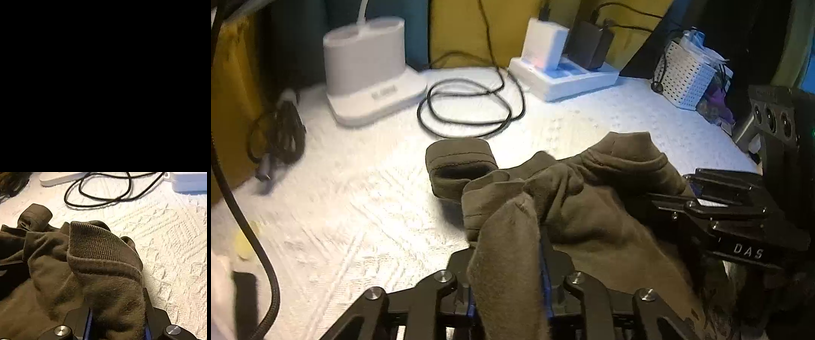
- 3D distance between the spot at 147,182 and the spot at 167,246 (cm): 11
- the spot at 126,304 z distance from camera (cm): 9
- farther from viewpoint the spot at 147,182 vs the spot at 16,248: spot at 147,182
- the spot at 39,269 depth from viewpoint (cm): 15
